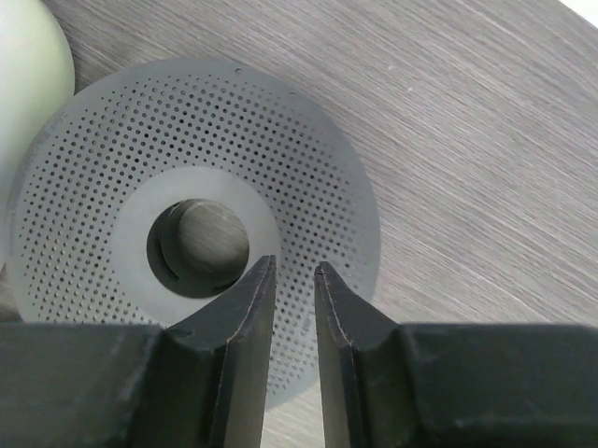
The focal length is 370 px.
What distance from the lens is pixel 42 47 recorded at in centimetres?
19.3

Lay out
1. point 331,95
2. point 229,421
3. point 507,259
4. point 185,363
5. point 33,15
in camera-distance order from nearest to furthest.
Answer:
1. point 185,363
2. point 229,421
3. point 33,15
4. point 331,95
5. point 507,259

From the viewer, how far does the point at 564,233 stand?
0.280m

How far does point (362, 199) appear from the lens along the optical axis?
0.198 meters

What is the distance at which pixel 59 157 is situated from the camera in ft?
0.621

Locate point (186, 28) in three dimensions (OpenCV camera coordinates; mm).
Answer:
(-77, -132, 245)

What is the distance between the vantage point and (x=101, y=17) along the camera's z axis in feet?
0.789

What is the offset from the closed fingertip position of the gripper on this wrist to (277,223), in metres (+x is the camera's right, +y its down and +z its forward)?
(-0.010, -0.018, 0.047)

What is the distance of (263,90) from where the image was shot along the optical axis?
0.192 meters

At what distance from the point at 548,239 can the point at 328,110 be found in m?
0.196

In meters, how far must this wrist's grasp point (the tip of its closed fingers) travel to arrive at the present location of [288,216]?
0.052

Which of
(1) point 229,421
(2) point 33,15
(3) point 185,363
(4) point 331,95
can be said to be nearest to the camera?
(3) point 185,363

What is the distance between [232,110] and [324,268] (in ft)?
0.348

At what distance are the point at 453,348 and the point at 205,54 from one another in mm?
261

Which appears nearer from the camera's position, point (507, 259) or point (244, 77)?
point (244, 77)

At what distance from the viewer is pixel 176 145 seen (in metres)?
0.190

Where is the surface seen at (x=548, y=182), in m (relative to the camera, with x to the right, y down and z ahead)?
(0.189, -0.031, 0.275)

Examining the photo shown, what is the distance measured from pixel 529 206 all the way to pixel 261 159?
212 millimetres

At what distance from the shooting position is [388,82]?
0.259 meters

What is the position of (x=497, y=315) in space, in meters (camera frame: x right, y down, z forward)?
(0.153, 0.071, 0.282)

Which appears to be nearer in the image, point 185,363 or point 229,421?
point 185,363

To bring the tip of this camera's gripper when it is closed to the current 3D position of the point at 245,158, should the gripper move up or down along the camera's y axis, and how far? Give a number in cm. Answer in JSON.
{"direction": "up", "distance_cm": 5.3}

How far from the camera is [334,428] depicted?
0.079 m

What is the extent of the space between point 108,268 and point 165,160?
0.212ft

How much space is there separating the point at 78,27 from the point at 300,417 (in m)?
0.318

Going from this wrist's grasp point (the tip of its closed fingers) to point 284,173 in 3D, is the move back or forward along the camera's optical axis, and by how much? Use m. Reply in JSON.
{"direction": "forward", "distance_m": 0.047}

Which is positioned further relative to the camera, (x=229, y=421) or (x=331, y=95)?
(x=331, y=95)
